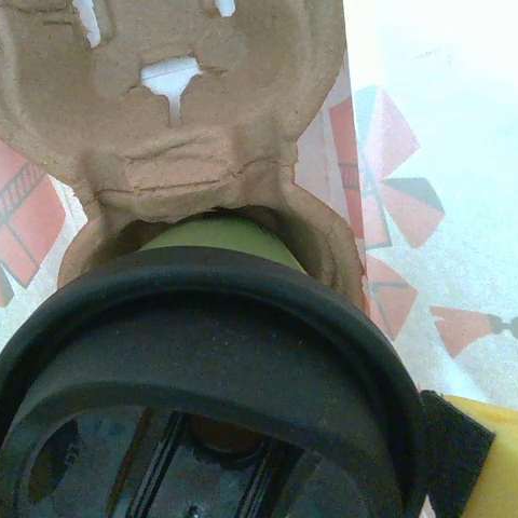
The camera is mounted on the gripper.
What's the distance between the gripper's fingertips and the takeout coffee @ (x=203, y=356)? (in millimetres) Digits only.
31

